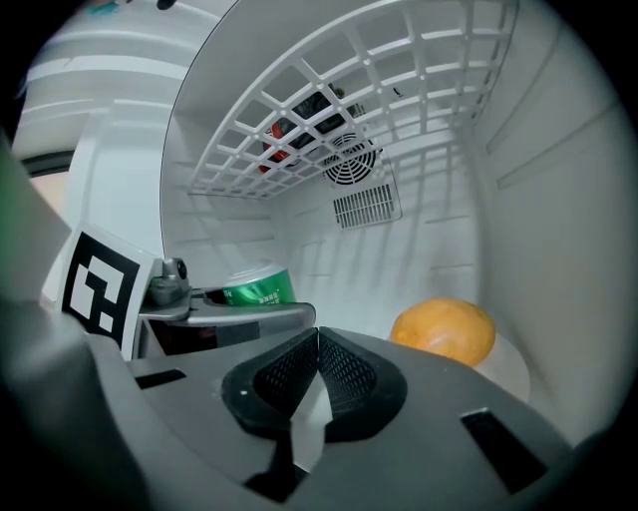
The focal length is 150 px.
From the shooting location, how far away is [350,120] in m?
0.109

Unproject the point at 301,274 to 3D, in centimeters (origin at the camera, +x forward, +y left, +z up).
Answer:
(29.6, 3.5, -3.8)

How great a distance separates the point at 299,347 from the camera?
0.262ft

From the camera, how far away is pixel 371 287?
0.223 metres

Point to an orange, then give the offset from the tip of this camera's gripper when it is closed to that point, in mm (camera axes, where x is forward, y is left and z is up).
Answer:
(443, 330), offset (-26, -93, 1)

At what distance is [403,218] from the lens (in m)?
0.182

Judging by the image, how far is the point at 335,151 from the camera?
0.159 metres

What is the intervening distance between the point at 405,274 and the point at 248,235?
10.21 inches

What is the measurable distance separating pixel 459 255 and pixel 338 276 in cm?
18.1

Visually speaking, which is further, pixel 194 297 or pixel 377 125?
pixel 377 125

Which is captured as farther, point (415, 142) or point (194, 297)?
point (415, 142)

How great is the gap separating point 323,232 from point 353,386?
22.0 cm

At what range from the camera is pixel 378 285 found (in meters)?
0.217

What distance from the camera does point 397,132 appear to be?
0.520 ft

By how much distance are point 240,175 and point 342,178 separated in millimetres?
142

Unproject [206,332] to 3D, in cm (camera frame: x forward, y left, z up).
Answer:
(7.7, 7.2, -4.9)

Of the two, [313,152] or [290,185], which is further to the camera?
[290,185]

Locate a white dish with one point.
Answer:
(502, 371)

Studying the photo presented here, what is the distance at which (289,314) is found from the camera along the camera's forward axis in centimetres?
10.0
